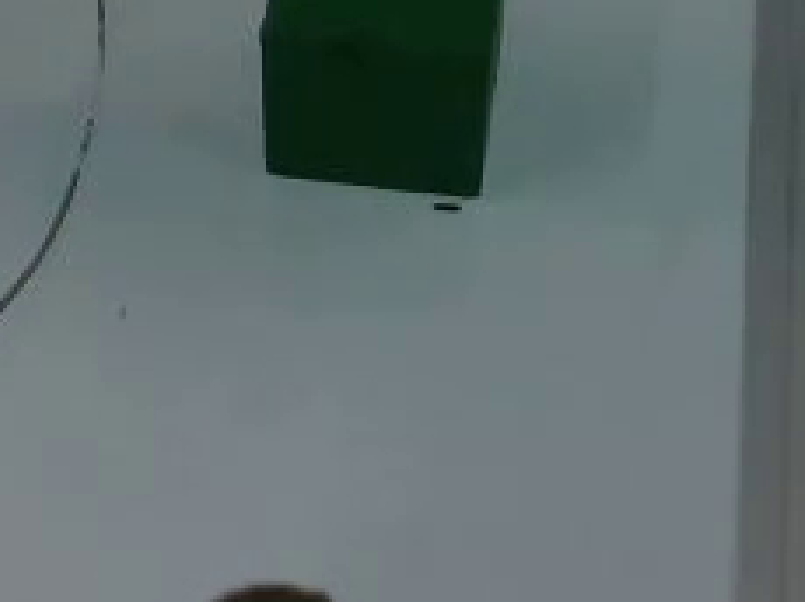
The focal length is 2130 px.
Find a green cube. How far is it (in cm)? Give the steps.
Position in the image: (383, 22)
Opposite edges: (264, 24), (500, 52)
Apparent size = sqrt((500 - 264)^2 + (52 - 24)^2) = 238 px
Real size ≈ 5.0 cm
Distance = focal length * real size / apparent size = 2130 * 5.0 / 238 = 44.7 cm
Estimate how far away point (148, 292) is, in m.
0.462
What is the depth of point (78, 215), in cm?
47.7
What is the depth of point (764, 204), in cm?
48.1
